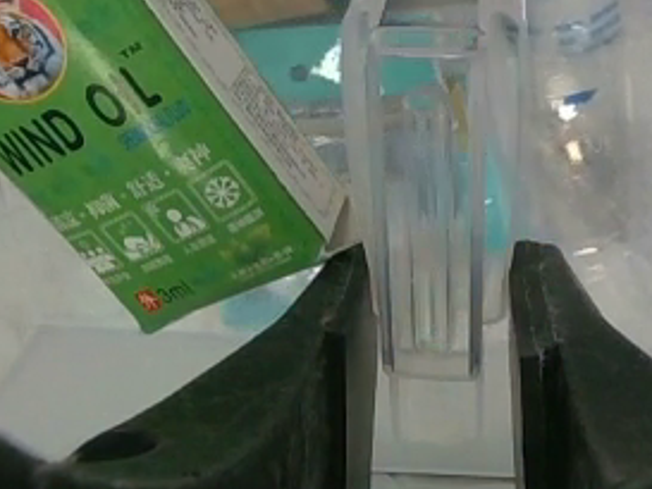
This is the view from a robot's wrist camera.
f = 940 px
Out of the spot at <598, 53> and the spot at <567, 144>, closest to the camera is the spot at <598, 53>.
The spot at <53, 20> lies at roughly five inches from the camera.
From where the picture was taken, the spot at <115, 168> is about five inches away.
The distance from the camera to the spot at <103, 258> is five inches.
From where the picture was taken, the spot at <235, 156> is about five inches away.
The range from the camera to the spot at <144, 53> is five inches.
